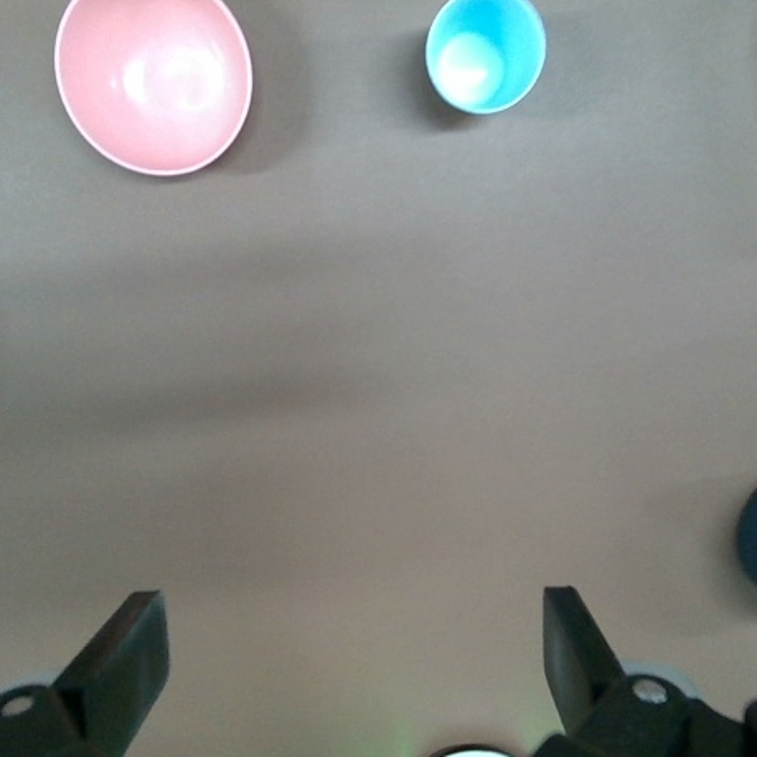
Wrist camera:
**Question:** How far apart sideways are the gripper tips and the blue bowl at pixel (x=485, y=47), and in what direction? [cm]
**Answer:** Right 8cm.

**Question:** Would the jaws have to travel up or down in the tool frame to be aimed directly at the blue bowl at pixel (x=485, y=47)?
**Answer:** Up.

